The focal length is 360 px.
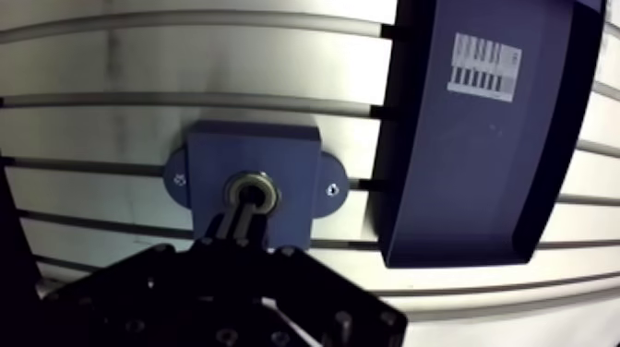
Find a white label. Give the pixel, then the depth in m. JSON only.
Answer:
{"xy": [484, 65], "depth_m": 0.190}

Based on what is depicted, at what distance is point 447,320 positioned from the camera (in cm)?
29.2

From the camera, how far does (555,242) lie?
0.897 feet

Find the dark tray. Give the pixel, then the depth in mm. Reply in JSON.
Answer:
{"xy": [470, 175], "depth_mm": 225}

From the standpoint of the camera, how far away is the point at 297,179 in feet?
0.658

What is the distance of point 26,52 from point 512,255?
0.391m

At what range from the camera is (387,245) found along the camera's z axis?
225 millimetres

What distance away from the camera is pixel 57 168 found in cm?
21.9

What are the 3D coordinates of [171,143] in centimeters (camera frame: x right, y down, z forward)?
(-8.6, -2.5, 21.3)

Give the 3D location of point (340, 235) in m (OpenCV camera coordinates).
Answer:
(0.025, 0.037, 0.249)

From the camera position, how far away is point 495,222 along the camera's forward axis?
0.799 feet

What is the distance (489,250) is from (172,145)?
0.791 ft

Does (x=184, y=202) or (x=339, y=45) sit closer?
(x=339, y=45)

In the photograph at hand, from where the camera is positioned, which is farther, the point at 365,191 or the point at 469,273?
the point at 469,273

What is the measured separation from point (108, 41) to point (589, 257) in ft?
1.526

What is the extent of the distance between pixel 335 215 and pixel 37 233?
258 mm

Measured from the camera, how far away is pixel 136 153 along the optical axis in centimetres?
21.5

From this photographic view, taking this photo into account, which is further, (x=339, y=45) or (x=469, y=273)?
(x=469, y=273)

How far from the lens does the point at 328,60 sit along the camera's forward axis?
7.62 inches
